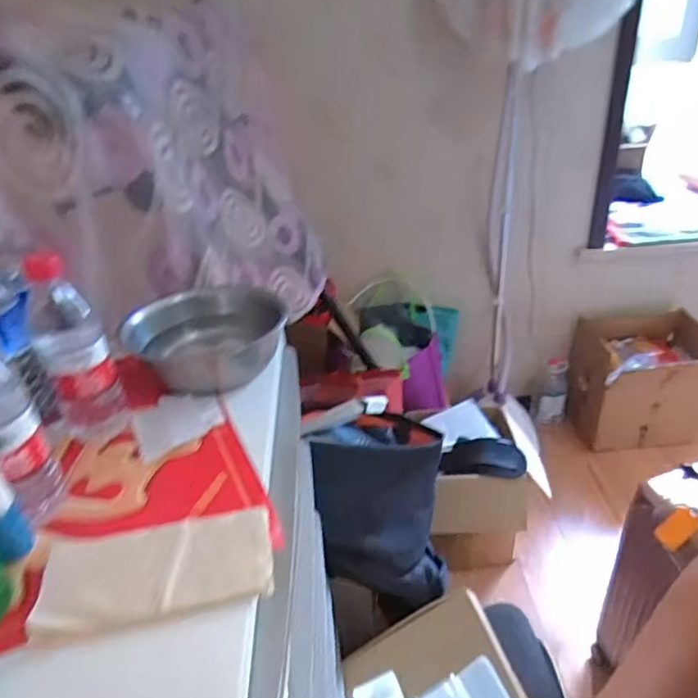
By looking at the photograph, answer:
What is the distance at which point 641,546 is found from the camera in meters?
1.311

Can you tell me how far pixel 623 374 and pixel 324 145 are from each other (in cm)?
119.4

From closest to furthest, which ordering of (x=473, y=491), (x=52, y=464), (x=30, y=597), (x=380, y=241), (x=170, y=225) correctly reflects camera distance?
(x=30, y=597) < (x=52, y=464) < (x=170, y=225) < (x=473, y=491) < (x=380, y=241)

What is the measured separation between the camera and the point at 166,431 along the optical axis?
24.83 inches

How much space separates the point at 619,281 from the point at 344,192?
983 mm

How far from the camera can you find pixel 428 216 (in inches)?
71.10

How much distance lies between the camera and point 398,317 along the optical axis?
1.802 m

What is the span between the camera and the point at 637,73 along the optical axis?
1.691 m

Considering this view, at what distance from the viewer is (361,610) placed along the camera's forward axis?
1395 millimetres

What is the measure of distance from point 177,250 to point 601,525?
5.207 feet

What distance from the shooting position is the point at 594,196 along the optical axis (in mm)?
2086

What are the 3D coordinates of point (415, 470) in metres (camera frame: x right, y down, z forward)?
(0.143, 0.256, 1.155)

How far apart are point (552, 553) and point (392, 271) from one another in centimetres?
104.0

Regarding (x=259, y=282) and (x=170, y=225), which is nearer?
(x=170, y=225)

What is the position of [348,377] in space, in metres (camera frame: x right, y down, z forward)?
(0.003, 0.075, 1.463)

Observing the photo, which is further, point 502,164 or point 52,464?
point 502,164

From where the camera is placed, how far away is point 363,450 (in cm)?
110.4

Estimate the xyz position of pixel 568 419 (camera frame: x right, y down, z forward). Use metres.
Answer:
(0.818, 0.263, 2.001)

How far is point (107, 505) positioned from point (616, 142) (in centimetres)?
202.7

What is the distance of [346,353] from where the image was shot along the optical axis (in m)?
1.655

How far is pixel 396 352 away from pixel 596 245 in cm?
81.5

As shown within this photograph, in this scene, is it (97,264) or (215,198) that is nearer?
(97,264)

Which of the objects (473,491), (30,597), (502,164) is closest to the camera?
(30,597)
